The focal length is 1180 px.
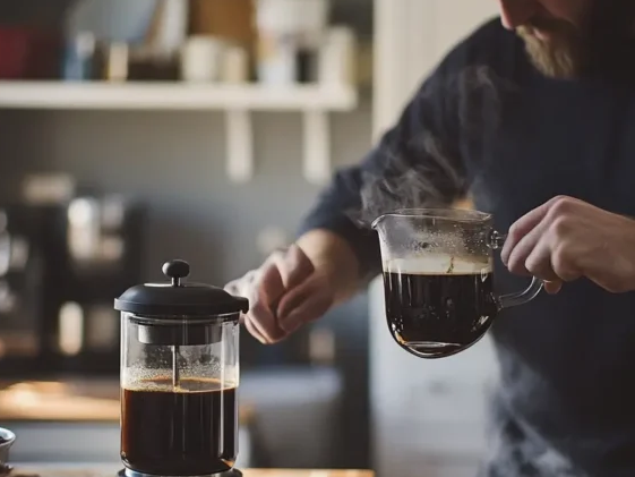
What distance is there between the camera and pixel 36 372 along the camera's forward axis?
300 centimetres

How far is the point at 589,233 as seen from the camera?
50.8 inches

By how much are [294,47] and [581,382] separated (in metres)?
1.78

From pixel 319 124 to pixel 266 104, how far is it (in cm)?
24

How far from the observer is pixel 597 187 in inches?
67.1

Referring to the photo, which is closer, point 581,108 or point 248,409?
point 581,108

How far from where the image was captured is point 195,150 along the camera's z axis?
352 centimetres

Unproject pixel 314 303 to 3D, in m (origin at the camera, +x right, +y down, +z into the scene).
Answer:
(0.00, 0.09, 1.62)

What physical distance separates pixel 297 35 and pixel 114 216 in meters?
0.70

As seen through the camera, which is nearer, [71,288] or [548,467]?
[548,467]

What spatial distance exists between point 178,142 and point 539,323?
1.97 metres

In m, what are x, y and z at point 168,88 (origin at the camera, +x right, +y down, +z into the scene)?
(-0.41, -0.41, 3.21)

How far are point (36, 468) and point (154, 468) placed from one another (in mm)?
326

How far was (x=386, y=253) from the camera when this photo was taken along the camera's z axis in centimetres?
141

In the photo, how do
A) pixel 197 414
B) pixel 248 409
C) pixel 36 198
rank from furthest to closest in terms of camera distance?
pixel 36 198, pixel 248 409, pixel 197 414

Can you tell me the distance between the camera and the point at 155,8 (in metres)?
3.30

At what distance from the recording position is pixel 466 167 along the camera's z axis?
6.14 ft

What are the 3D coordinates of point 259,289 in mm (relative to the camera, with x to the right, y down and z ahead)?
(-79, 69, 1605)

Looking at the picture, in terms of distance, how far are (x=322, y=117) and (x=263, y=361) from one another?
73 centimetres

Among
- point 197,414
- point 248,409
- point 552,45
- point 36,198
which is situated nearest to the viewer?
point 197,414

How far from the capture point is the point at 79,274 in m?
3.11

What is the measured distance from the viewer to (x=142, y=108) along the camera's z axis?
3508 mm

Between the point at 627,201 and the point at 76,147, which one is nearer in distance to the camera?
the point at 627,201
